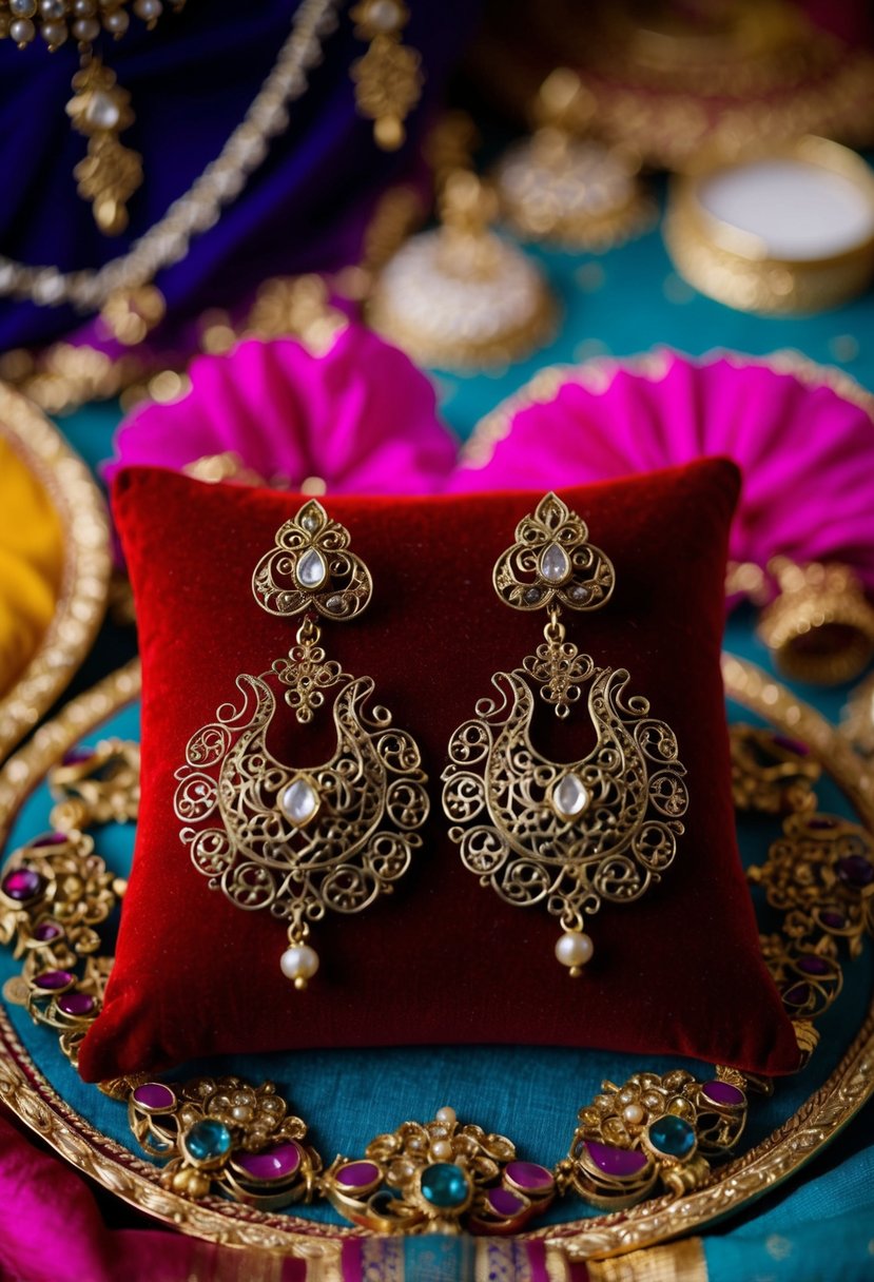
the pair of gold earrings distance from lens - 13.3 in
farther from lens, the pink fabric rosette at (300, 421) or the gold filigree earring at (305, 804) - the pink fabric rosette
the red velvet cushion observed depth - 13.6 in
distance from camera to pixel (380, 237) - 20.6 in
d(the gold filigree earring at (305, 804), the pink fabric rosette at (300, 421)) - 5.1 in
true distance the pair of gold earrings at (386, 775) to the red velvet cushion at (428, 692) - 0.7 in
pixel (91, 744)–pixel (380, 237) distance - 7.2 in
